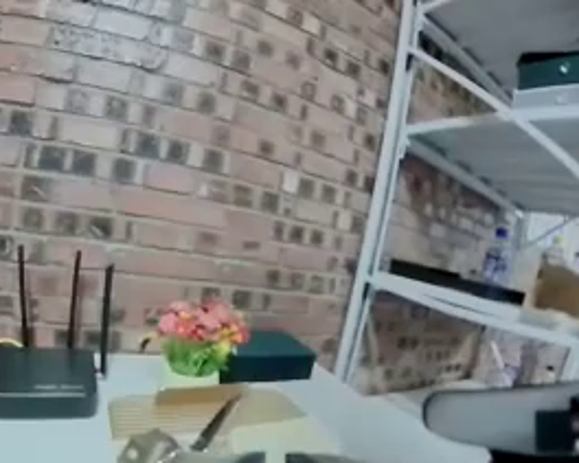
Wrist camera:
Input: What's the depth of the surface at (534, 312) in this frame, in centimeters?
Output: 53.9
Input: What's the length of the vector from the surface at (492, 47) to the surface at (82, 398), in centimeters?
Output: 143.1
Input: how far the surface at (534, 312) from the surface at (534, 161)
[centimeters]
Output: 50.1
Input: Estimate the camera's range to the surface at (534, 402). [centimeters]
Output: 12.8
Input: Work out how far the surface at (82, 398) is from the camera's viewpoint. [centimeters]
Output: 37.4
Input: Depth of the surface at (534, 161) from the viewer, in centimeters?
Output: 82.8
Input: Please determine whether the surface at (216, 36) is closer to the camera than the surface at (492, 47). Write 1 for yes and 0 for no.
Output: 1
